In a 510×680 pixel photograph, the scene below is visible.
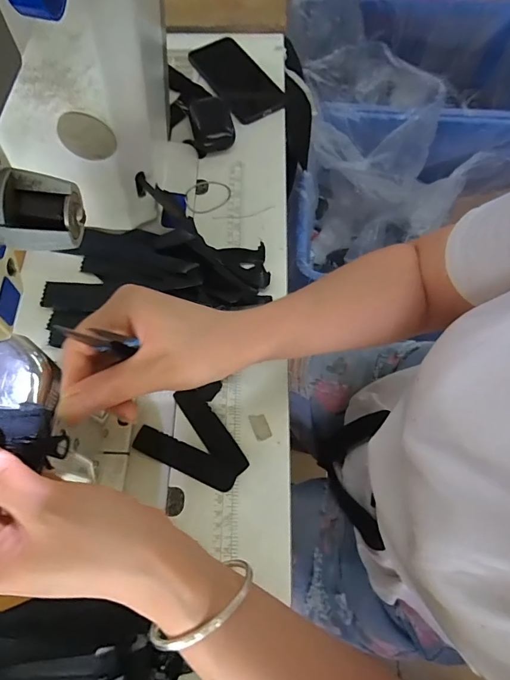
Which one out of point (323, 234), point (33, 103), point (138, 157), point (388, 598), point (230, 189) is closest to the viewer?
point (33, 103)

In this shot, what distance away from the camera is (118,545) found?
0.617 ft

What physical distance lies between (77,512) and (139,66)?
31.5cm

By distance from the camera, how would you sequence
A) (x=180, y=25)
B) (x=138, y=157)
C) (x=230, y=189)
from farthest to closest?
(x=180, y=25)
(x=230, y=189)
(x=138, y=157)

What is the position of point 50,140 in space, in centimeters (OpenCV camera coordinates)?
(-17.8, -17.4, 34.4)

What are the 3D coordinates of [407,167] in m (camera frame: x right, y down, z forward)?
(0.295, -0.334, 0.768)

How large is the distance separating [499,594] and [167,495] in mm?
268

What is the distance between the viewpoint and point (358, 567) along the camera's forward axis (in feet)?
1.533

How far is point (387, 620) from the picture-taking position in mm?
462

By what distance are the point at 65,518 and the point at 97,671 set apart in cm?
16.3

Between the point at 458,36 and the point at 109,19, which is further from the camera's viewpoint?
the point at 458,36

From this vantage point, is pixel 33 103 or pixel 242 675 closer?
pixel 242 675

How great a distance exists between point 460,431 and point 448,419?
1.2 centimetres

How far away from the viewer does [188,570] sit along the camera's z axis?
0.200m

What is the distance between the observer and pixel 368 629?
0.467m

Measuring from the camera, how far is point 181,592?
19.6 centimetres

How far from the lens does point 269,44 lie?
62.1cm

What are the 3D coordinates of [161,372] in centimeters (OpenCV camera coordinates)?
(-5.4, 1.9, 22.9)

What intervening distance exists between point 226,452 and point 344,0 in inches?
37.08

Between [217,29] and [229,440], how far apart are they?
2.130 feet

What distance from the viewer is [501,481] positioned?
0.228m

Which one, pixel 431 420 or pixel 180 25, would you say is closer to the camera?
pixel 431 420

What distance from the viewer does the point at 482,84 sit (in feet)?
3.623
